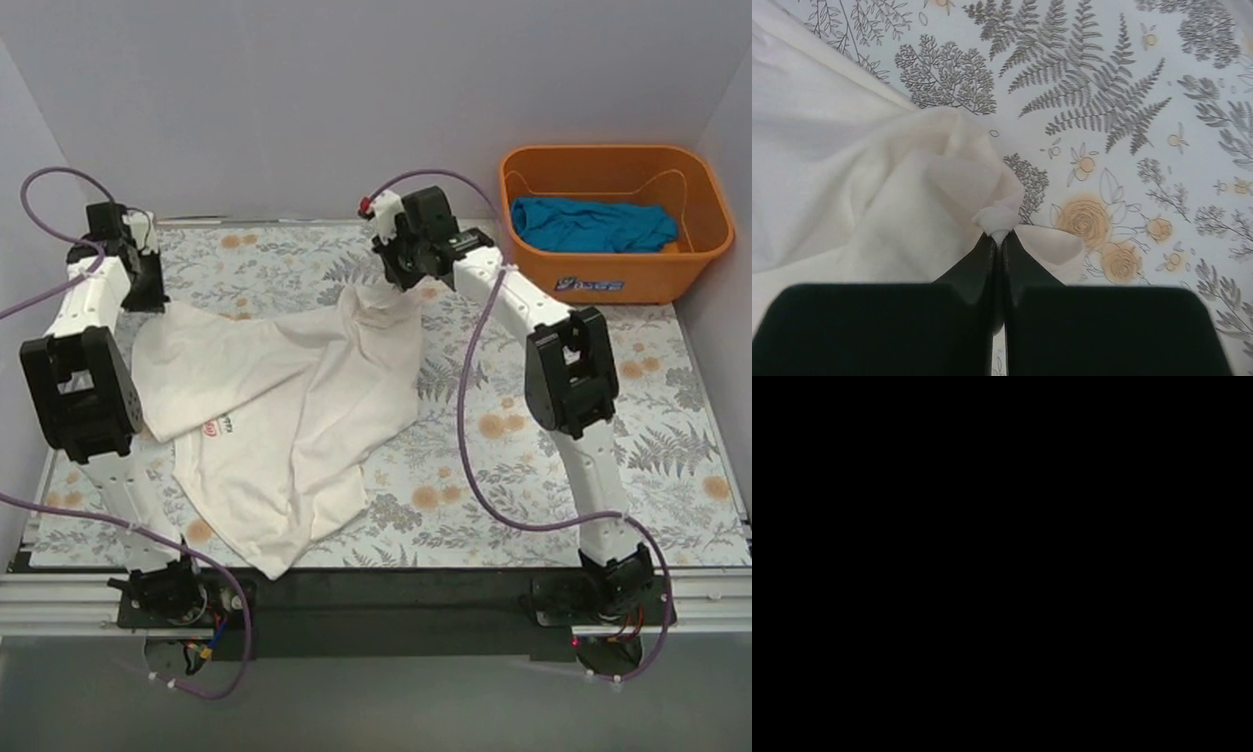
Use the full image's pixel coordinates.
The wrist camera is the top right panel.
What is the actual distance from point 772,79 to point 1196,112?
0.29 meters

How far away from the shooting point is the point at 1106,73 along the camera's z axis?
0.22 metres

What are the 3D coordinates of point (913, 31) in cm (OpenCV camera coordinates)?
(-6.0, -10.9, 20.7)

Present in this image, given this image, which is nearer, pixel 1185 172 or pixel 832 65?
pixel 832 65

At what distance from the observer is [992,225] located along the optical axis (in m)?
0.14

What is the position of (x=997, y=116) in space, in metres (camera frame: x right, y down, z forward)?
(-0.004, -0.052, 0.213)

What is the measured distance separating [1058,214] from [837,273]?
6.13 inches

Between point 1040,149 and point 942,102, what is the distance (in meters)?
0.07

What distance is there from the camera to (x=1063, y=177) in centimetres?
21.8

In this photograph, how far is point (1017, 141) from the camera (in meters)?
0.21

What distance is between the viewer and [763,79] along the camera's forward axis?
0.656ft

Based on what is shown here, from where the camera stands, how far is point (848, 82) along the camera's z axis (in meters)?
0.20

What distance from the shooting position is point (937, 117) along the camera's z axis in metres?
0.20

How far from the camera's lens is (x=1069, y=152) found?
21.8 cm

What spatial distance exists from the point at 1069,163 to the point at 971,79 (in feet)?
0.29
